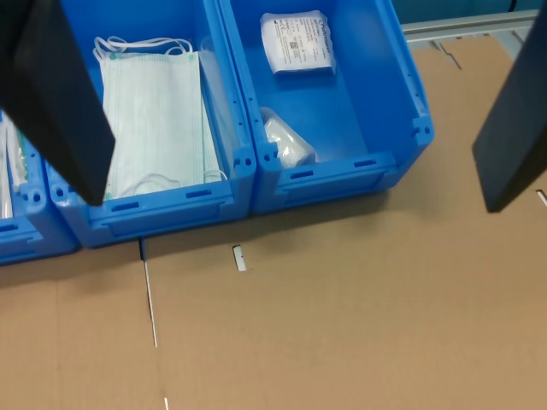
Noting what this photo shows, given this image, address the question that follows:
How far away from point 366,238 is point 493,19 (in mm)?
420

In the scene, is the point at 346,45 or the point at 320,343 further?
the point at 346,45

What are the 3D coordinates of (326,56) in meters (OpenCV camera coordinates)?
(0.052, -0.154, 0.553)

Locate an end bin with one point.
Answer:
(342, 102)

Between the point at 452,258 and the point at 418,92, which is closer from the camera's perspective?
the point at 418,92

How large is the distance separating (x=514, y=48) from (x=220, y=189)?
18.47 inches

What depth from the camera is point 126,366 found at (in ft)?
1.354

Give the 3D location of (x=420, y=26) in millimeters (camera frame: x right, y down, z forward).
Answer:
(189, -233, 700)

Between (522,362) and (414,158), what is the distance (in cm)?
19.0

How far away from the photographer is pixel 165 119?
1.716 feet

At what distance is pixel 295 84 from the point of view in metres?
0.571

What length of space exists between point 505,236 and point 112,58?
0.432 m

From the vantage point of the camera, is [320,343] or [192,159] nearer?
[320,343]

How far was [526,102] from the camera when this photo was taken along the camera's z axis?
9.6cm

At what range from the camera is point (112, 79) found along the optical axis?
21.20 inches

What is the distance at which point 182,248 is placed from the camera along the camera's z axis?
0.476m

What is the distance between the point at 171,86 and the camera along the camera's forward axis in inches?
21.41

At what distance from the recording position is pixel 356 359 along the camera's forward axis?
429mm
